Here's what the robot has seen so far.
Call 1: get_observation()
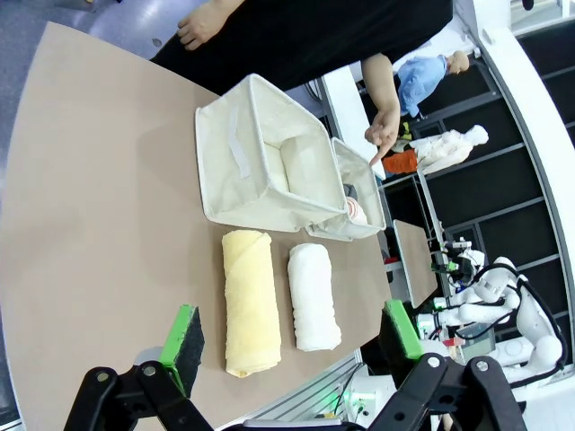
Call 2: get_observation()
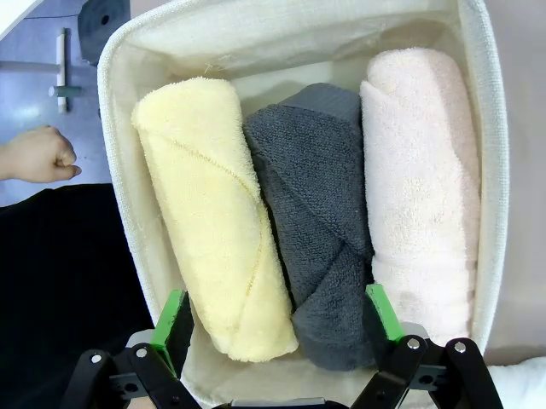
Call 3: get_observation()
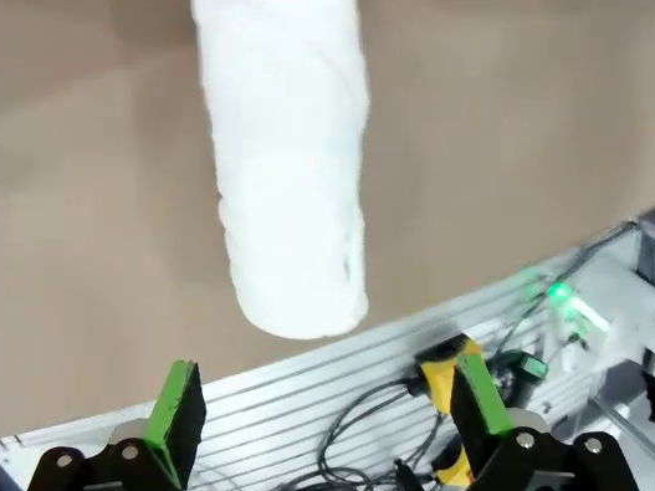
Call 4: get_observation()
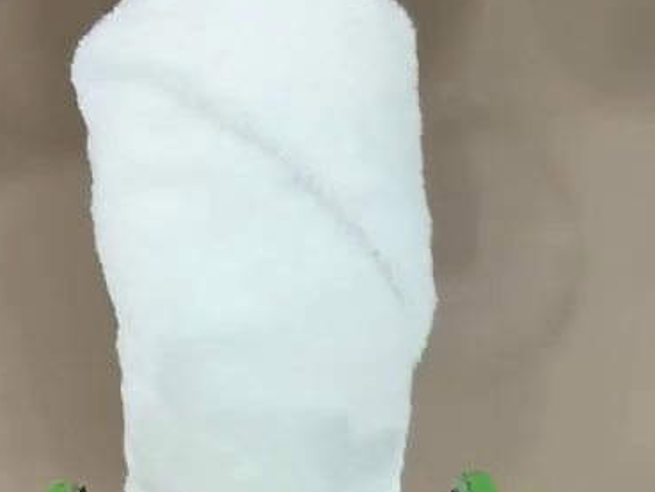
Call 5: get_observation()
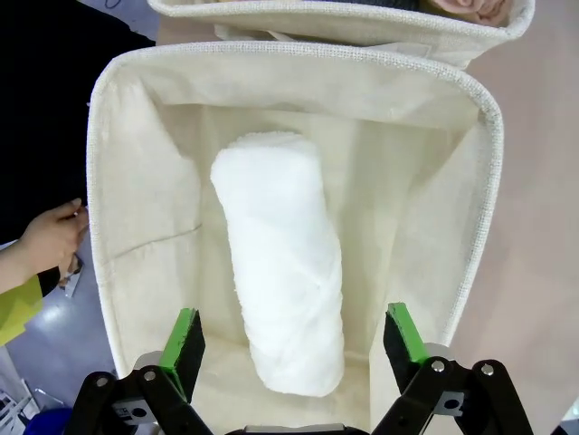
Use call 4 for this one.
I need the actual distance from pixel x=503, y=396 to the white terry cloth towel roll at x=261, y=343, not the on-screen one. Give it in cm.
My estimate is 12.9 centimetres.
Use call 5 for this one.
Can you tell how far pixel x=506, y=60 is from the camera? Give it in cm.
Approximately 21.0 centimetres.
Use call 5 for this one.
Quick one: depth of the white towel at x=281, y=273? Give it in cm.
Its depth is about 21.9 centimetres.
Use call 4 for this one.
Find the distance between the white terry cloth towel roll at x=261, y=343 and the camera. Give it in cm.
Looks like 13.1 centimetres.
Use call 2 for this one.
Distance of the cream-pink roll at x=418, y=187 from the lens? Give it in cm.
It's 14.8 centimetres away.
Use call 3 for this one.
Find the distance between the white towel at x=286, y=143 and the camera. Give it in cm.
The depth is 20.5 centimetres.
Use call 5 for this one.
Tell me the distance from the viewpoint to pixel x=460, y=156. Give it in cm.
Somewhere near 15.5 centimetres.
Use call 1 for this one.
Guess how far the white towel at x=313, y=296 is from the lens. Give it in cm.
59.2 centimetres, roughly.
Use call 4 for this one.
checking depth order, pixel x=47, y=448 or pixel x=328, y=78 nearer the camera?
Pixel x=328, y=78 is closest.
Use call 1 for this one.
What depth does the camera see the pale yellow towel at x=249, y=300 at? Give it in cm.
45.2 centimetres from the camera.
